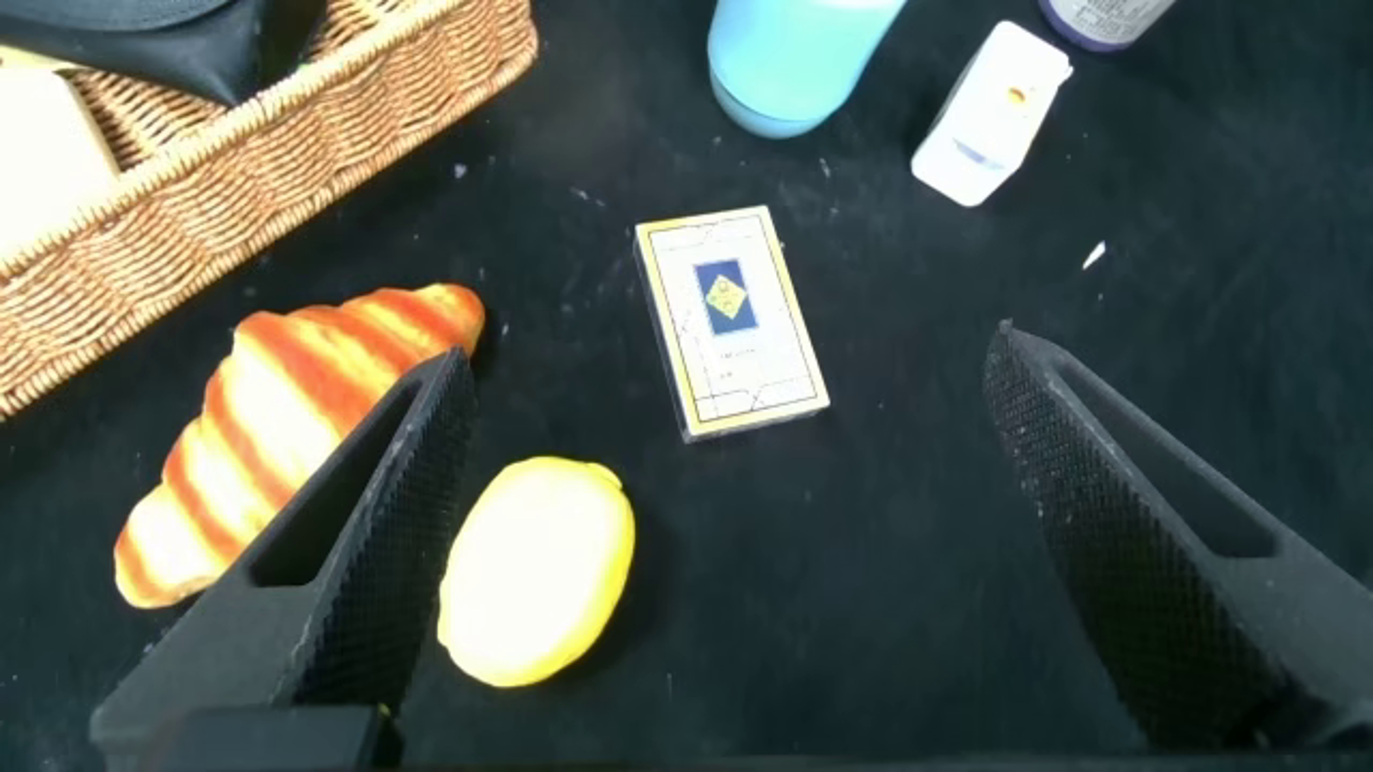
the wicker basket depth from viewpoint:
245 millimetres
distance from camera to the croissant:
229 millimetres
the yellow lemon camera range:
219 millimetres
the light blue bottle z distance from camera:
300 millimetres
